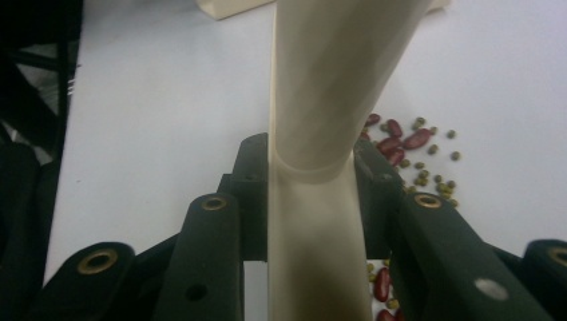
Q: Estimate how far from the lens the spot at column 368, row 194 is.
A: The camera is 8.1 centimeters from the spot at column 368, row 194.
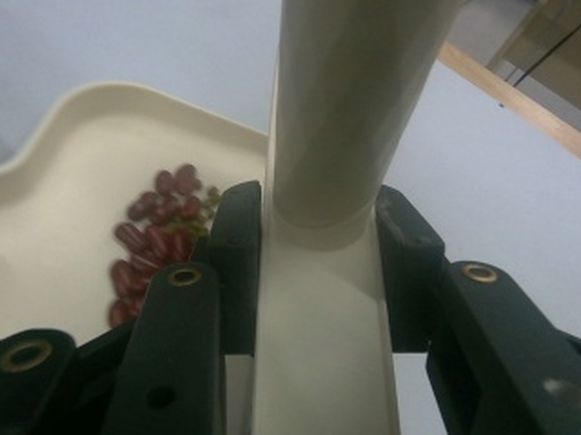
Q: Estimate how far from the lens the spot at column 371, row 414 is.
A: The camera is 6.8 centimeters from the spot at column 371, row 414.
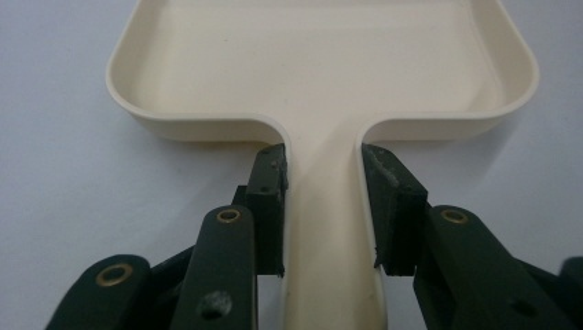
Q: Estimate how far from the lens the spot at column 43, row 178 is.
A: The camera is 13.0 centimeters from the spot at column 43, row 178.
